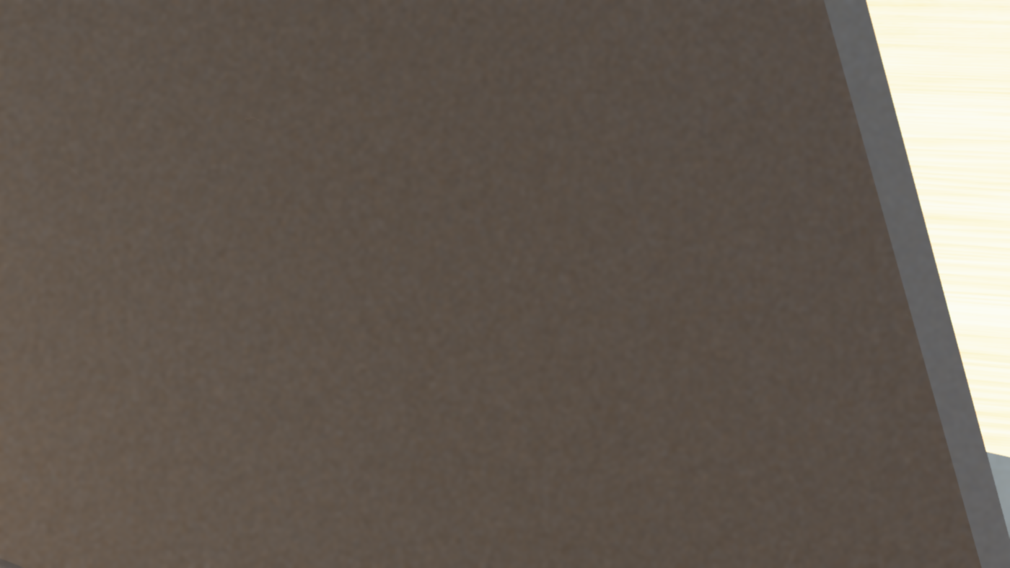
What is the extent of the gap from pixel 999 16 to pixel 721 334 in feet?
4.614

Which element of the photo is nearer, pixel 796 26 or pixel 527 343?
pixel 796 26

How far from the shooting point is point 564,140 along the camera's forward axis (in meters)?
0.316

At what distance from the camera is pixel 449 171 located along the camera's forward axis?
0.339 m

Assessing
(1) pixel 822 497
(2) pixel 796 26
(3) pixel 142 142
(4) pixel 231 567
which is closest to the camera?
(2) pixel 796 26

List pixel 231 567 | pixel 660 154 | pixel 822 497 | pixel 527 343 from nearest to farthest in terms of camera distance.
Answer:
1. pixel 660 154
2. pixel 822 497
3. pixel 527 343
4. pixel 231 567

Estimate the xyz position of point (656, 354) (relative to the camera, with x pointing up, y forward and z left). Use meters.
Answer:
(-0.011, 0.335, -0.023)

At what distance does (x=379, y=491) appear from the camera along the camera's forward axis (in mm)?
420

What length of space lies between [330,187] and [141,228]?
0.213 feet

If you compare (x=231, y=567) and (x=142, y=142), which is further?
(x=231, y=567)

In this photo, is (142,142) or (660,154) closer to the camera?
(660,154)

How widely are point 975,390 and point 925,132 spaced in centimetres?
48.7

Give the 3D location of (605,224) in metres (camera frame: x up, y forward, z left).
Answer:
(0.009, 0.322, -0.015)

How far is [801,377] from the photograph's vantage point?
12.43 inches

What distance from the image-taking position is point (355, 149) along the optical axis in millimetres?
352

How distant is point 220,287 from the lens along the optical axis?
409 millimetres

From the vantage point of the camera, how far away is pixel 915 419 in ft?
1.003

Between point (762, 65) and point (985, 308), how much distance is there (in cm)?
57.3

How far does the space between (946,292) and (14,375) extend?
18.12 inches

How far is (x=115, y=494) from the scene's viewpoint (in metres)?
0.504

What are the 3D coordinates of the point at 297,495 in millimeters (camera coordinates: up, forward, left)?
(-43, 444, 42)

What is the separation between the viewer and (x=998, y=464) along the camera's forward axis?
0.620 metres

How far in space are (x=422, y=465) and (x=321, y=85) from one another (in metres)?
0.088
